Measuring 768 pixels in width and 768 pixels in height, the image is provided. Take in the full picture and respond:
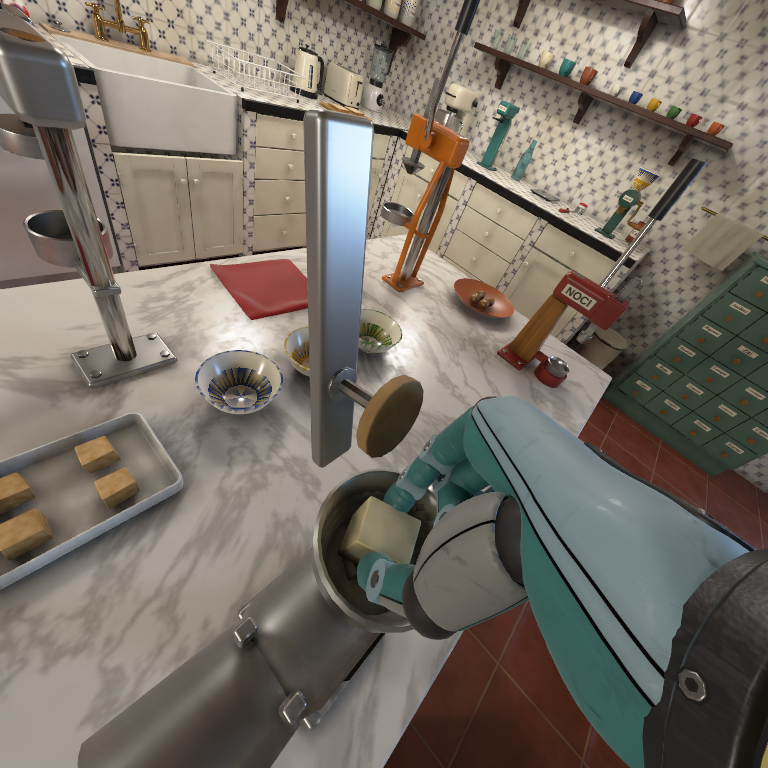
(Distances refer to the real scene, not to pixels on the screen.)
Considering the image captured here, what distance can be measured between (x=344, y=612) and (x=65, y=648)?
0.34 metres

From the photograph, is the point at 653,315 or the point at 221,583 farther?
the point at 653,315

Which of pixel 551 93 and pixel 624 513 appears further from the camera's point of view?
pixel 551 93

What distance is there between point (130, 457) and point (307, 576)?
0.36 metres

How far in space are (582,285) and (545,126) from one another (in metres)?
2.40

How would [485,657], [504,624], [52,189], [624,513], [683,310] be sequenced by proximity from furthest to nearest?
1. [683,310]
2. [52,189]
3. [504,624]
4. [485,657]
5. [624,513]

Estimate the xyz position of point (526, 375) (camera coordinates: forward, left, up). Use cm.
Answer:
(84.7, -36.2, 2.2)

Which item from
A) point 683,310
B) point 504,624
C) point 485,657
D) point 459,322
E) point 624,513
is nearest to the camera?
point 624,513

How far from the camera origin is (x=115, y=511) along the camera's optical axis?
387mm

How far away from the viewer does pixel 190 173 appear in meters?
1.69

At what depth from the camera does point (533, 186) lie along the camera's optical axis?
2.52m

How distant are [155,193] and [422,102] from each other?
7.789 ft

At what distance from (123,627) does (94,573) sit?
6.5 centimetres

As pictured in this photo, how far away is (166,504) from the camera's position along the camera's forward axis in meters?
0.41

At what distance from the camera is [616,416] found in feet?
7.84

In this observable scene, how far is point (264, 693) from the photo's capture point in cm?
16.1

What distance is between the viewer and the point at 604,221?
2.33m

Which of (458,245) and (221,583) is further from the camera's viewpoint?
(458,245)

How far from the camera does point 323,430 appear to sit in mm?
166

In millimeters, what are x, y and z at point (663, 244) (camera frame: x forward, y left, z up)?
(2174, -1823, 910)

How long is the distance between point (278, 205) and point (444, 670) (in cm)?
250.6

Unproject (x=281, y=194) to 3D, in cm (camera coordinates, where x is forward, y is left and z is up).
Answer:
(212.3, 65.3, 120.7)

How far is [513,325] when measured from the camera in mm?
1012
